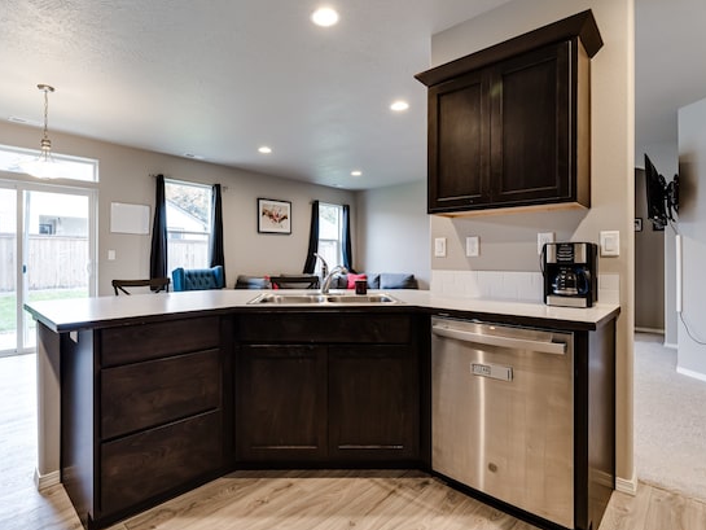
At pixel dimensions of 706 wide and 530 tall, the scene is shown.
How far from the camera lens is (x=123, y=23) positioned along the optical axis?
2410mm

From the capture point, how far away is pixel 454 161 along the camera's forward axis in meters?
2.28

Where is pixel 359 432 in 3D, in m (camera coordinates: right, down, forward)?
(0.03, 0.86, 2.08)

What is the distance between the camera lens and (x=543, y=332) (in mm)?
1640

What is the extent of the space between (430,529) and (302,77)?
10.2ft

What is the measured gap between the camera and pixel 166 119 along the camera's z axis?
4.13 metres

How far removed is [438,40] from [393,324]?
185 cm

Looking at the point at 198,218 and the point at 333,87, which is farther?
the point at 198,218

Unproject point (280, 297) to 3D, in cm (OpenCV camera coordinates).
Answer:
(-46, 20, 251)

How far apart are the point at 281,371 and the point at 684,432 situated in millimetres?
2633

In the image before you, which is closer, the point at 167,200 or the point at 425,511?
the point at 425,511

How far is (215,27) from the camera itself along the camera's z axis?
8.18 feet

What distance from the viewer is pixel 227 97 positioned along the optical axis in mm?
3597

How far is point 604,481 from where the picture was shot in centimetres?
184

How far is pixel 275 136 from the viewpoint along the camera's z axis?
478 cm

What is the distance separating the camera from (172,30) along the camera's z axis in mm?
2501

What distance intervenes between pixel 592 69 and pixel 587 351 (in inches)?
56.7

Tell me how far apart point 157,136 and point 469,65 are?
3.94 m

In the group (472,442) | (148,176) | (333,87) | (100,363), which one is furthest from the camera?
(148,176)

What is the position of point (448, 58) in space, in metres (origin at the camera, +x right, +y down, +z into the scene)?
(0.59, -1.29, 2.56)

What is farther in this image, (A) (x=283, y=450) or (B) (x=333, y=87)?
(B) (x=333, y=87)

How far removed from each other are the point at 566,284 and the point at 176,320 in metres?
1.86

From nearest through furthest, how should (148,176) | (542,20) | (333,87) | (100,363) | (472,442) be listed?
(100,363)
(472,442)
(542,20)
(333,87)
(148,176)
